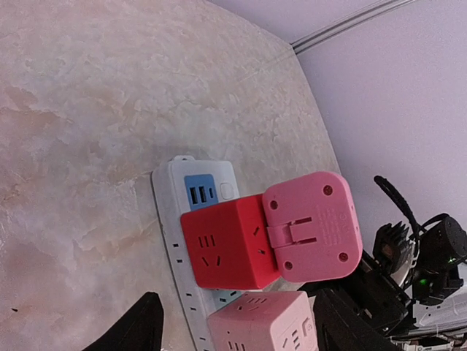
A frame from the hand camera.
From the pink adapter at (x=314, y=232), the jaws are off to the left as seen in the photo.
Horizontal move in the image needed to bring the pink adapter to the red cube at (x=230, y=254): left.
